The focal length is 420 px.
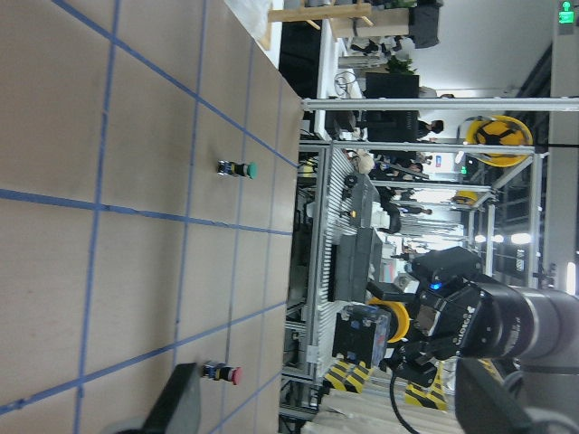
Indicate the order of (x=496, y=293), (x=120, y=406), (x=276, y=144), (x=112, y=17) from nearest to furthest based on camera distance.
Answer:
(x=496, y=293) → (x=112, y=17) → (x=120, y=406) → (x=276, y=144)

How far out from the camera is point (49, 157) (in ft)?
1.481

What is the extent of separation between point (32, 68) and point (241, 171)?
1.345ft

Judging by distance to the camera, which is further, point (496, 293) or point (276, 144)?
point (276, 144)

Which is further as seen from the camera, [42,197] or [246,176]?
[246,176]

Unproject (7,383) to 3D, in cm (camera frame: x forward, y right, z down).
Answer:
(43.3, -29.8, 17.5)

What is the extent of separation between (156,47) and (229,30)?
0.211m

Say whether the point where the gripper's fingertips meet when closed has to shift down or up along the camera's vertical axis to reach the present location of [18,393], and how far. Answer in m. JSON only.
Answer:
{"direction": "down", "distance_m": 0.132}

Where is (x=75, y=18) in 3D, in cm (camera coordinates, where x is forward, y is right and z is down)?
(46.4, -24.3, -22.1)

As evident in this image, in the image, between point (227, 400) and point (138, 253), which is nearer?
point (138, 253)

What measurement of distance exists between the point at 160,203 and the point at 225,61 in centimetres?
30.0

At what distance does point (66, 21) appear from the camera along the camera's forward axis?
454 mm

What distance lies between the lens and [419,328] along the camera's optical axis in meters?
0.412

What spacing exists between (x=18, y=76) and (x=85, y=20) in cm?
11.2

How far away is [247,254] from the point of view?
903 mm

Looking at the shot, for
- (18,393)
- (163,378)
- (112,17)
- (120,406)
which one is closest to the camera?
(18,393)

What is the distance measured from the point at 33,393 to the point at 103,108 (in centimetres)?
33.7

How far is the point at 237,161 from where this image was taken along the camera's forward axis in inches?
32.50

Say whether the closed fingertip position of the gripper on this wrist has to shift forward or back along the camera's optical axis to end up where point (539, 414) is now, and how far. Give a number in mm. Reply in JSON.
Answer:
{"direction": "forward", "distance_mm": 292}

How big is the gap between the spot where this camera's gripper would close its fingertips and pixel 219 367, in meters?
0.700

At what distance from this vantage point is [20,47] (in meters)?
0.410

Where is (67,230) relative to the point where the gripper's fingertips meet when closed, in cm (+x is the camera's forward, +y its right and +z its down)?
(32.1, -27.2, -4.3)

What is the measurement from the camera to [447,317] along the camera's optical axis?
1.314ft

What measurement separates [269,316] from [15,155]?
28.42 inches

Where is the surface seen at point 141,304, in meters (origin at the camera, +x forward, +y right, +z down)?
(0.609, -0.221, 0.128)

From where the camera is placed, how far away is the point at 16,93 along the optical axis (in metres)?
0.412

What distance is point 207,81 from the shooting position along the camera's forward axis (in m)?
0.706
